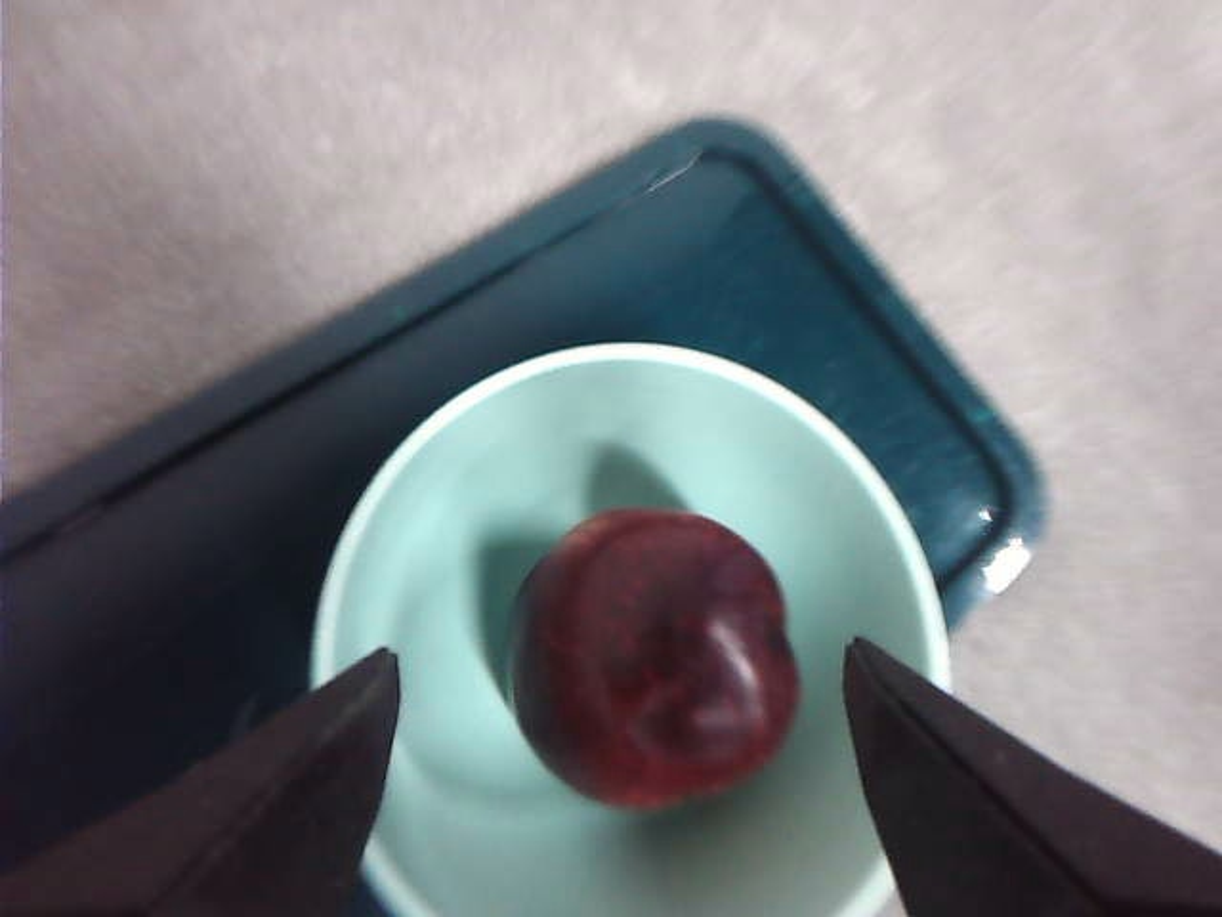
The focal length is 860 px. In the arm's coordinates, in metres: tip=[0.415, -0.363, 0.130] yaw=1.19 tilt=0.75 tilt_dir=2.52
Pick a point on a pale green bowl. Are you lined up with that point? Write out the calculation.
Pale green bowl: pixel (480, 480)
Where the gripper would land if lowered vertically: (586, 695)
Error right in the image ≈ -0.020 m
Error up in the image ≈ 0.051 m
Image right, in the arm's axes = (cos(yaw), sin(yaw)) = (cos(1.19), sin(1.19)) = (0.372, 0.928)
Image up, in the arm's axes = (-sin(yaw), cos(yaw)) = (-0.928, 0.372)
Move = error right * image right + error up * image up = -0.020 * (0.372, 0.928) + 0.051 * (-0.928, 0.372) = (-0.055, 0.000) m
Goal = tip + move = (0.415, -0.363) + (-0.055, 0.000) = (0.360, -0.363) m
Length of the move = sqrt((-0.055)^2 + 0.000^2) = 0.055 m
Lined up (within 0.02 m)? 0.055 >= 0.02, so no
